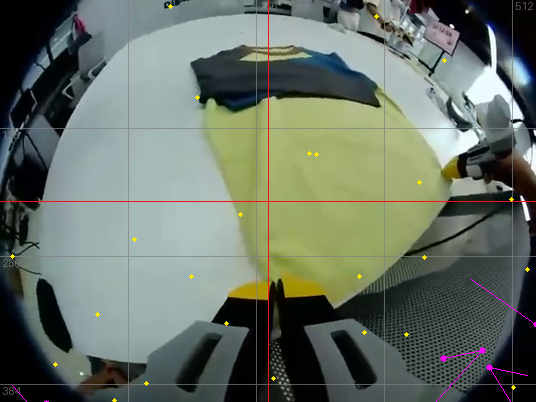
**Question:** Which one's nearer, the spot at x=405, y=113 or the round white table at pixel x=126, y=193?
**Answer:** The round white table at pixel x=126, y=193

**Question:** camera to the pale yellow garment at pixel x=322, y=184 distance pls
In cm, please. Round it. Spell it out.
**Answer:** Sixteen centimetres

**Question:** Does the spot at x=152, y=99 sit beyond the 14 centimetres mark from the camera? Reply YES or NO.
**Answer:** YES

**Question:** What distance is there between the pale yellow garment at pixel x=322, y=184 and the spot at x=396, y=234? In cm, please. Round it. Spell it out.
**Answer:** Ten centimetres

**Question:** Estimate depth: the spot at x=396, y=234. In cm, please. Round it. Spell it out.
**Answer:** Fifteen centimetres

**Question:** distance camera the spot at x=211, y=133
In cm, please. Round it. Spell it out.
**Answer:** Sixteen centimetres

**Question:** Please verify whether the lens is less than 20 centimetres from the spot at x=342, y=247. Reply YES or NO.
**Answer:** YES

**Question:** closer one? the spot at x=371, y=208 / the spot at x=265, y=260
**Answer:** The spot at x=265, y=260

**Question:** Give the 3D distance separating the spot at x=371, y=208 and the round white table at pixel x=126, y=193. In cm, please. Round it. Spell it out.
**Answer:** Twenty-four centimetres

